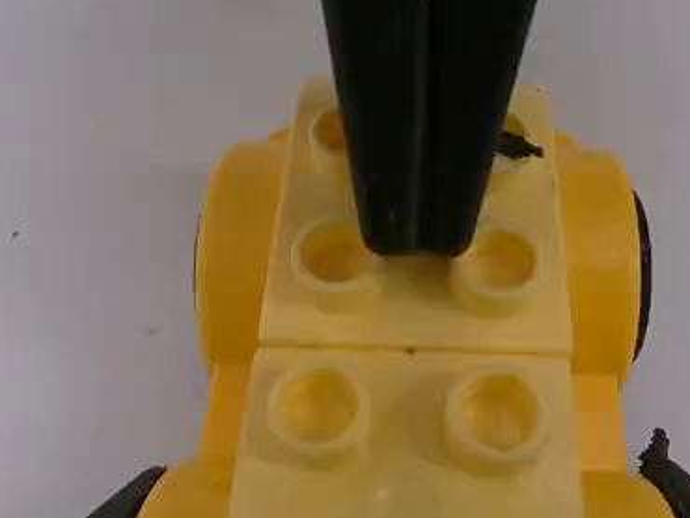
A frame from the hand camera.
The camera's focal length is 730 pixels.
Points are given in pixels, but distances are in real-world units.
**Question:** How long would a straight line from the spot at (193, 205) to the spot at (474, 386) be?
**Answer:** Estimated: 80mm.

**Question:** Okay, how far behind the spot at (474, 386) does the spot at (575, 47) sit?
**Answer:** About 81mm.

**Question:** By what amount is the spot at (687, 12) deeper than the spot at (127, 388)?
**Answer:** Approximately 37mm.

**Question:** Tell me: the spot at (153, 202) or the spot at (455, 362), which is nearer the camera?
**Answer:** The spot at (455, 362) sits closer.

